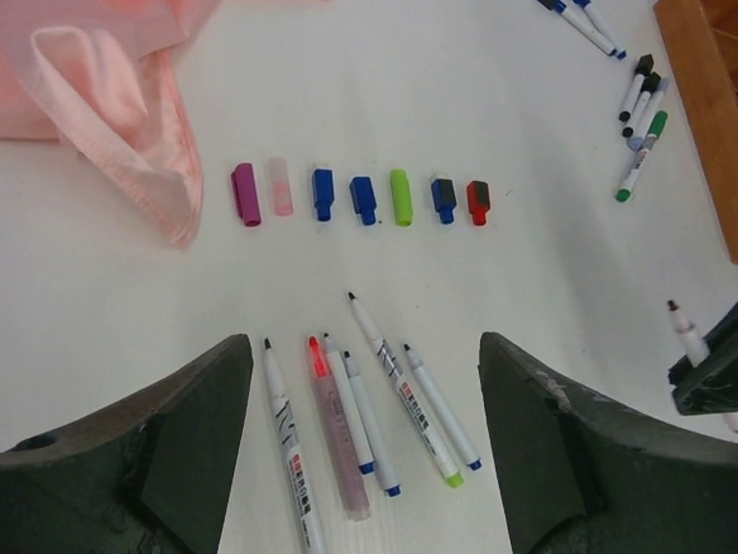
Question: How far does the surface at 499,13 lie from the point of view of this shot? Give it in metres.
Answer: 0.49 m

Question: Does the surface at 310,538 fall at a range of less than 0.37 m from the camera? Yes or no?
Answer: Yes

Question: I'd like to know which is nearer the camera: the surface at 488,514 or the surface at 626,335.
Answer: The surface at 488,514

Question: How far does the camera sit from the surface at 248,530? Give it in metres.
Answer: 0.25 m

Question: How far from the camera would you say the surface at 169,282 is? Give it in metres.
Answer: 0.29 m

